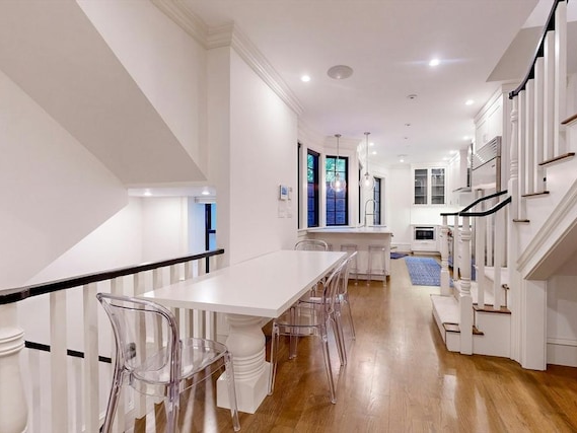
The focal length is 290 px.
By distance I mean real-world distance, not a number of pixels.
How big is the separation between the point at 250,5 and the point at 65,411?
277cm

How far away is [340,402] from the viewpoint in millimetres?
1924

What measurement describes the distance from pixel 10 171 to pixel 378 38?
3155 millimetres

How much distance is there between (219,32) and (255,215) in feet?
5.48

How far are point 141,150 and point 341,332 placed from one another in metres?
2.27

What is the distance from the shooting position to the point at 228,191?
255 cm

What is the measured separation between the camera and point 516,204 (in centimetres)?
244

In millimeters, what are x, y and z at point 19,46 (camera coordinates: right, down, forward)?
(-1658, -1052, 1833)

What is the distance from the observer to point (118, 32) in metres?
1.84

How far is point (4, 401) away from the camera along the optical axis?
43.5 inches

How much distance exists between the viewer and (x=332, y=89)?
3716mm

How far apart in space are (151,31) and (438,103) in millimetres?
3782

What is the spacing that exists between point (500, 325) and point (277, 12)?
10.4 feet

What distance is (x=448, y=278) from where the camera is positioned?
3657 millimetres

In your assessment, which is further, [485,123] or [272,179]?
[485,123]

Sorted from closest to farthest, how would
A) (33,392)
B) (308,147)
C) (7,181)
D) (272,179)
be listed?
(33,392) → (7,181) → (272,179) → (308,147)

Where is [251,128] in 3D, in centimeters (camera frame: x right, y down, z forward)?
(-37, -89, 298)

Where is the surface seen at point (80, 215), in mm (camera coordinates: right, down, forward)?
(-1843, -9, 2628)

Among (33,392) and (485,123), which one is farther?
(485,123)

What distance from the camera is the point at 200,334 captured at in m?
2.47

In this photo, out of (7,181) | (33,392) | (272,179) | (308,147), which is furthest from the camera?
(308,147)

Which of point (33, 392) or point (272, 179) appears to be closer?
point (33, 392)

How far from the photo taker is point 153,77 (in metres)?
2.12
